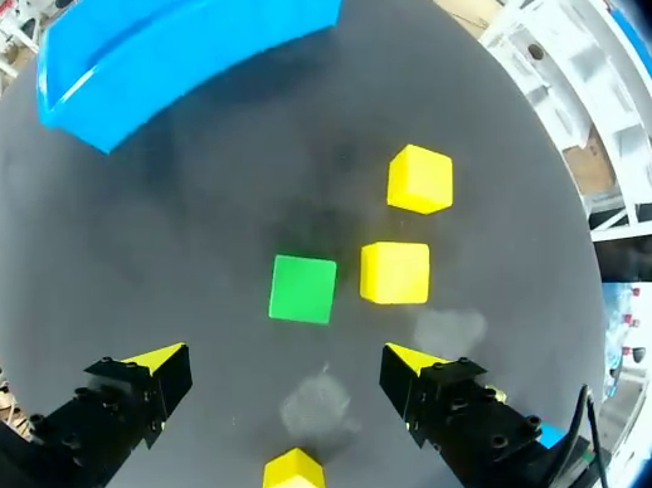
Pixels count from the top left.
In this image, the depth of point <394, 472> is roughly 14.0 centimetres.
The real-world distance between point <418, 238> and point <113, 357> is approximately 22.1 centimetres.
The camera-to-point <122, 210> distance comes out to 13.8 centimetres.
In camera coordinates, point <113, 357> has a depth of 12.9 centimetres.
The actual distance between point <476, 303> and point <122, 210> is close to 24.5 centimetres.
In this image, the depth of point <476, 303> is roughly 15.7 centimetres.
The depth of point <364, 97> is 16.2 centimetres.
